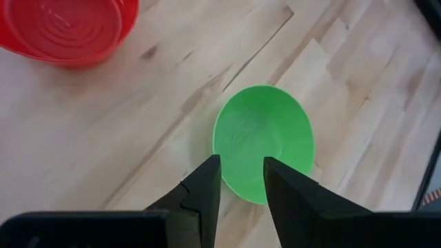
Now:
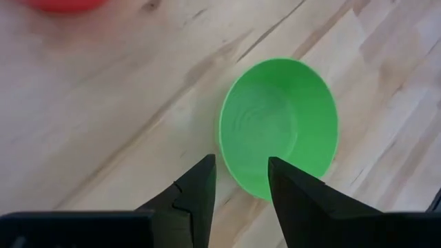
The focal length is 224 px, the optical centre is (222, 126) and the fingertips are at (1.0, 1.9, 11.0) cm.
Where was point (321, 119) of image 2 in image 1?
[299, 132]
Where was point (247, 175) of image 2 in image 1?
[243, 186]
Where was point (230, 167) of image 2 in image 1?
[228, 182]
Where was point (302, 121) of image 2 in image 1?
[284, 137]
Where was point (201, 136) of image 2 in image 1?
[199, 156]
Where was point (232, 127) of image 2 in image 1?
[225, 146]
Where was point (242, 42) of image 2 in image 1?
[225, 75]
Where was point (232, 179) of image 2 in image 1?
[230, 191]
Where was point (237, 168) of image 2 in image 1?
[233, 181]
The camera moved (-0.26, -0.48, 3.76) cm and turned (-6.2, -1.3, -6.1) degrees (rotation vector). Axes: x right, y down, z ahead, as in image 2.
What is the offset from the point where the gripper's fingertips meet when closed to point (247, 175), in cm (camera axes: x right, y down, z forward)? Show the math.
Same point in image 1: (243, 186)
Lens distortion: small
Corrected for the turn = (243, 186) rotated by (6.2, 1.3, 6.1) degrees = (242, 163)
Disparity in y = 163 - 175 = -12 px
Pixels from centre = 163 - 126 = 37 px
Depth = (focal length · move down - pixels from centre · move ahead) / disparity = (224 · (-0.48) - 37 · 3.76) / (-12) = (-107.52 - 139.12) / (-12) = -246.64 / (-12) = 20.6 cm
Right of the camera = (x - centre x) · depth / focal length = (247 - 222) · 20.6 / 224 = 2.3 cm
Down from the camera = (y - centre y) · depth / focal length = (175 - 126) · 20.6 / 224 = 4.5 cm
Offset = (right, down, depth) - fingertips = (2.3, 4.5, 20.6) - (1.0, 1.9, 11.0) = (1.3, 2.6, 9.6) cm
If I closed now, would that point be between the fingertips? no
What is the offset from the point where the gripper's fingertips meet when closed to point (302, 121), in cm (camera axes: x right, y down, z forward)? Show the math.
Same point in image 1: (284, 137)
Lens distortion: small
Corrected for the turn = (284, 137) rotated by (6.2, 1.3, 6.1) degrees = (289, 120)
Disparity in x = 289 - 302 = -13 px
Pixels from centre = 289 - 222 = 67 px
Depth = (focal length · move right - pixels from centre · move ahead) / disparity = (224 · (-0.26) - 67 · 3.76) / (-13) = (-58.24 - 251.92) / (-13) = -310.16 / (-13) = 23.9 cm
Right of the camera = (x - centre x) · depth / focal length = (302 - 222) · 23.9 / 224 = 8.5 cm
Down from the camera = (y - centre y) · depth / focal length = (121 - 126) · 23.9 / 224 = -0.5 cm
Offset = (right, down, depth) - fingertips = (8.5, -0.5, 23.9) - (1.0, 1.9, 11.0) = (7.5, -2.4, 12.9) cm
If I closed now, would that point be between the fingertips? no
